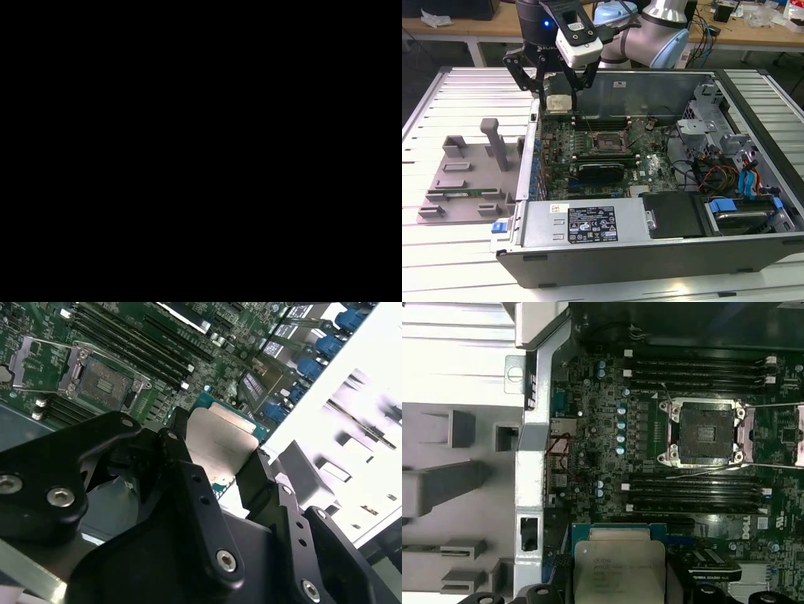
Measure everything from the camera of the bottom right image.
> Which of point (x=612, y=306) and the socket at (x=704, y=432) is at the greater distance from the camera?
socket at (x=704, y=432)
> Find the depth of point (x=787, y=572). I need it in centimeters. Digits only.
34.9
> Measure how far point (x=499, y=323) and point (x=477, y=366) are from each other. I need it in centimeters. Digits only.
5.2
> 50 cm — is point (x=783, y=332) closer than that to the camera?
yes
